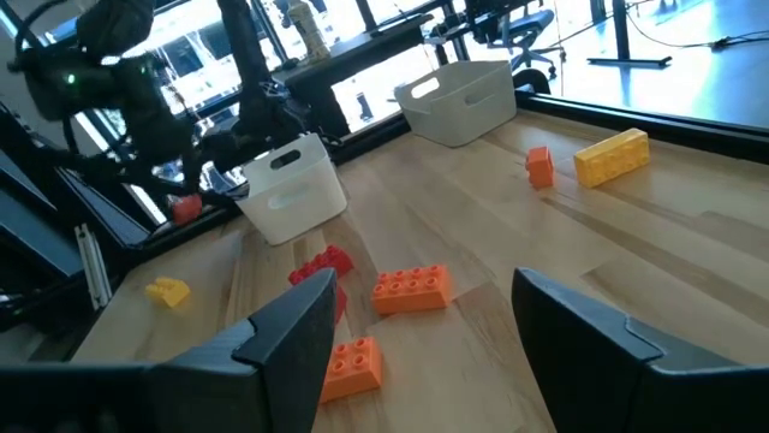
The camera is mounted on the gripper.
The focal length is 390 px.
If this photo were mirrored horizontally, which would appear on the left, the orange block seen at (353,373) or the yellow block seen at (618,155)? the yellow block
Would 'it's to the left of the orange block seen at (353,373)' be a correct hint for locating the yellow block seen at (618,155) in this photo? no
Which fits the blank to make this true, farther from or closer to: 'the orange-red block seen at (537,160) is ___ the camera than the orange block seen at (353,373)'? farther from
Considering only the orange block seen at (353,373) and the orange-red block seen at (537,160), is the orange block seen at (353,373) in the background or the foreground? the foreground
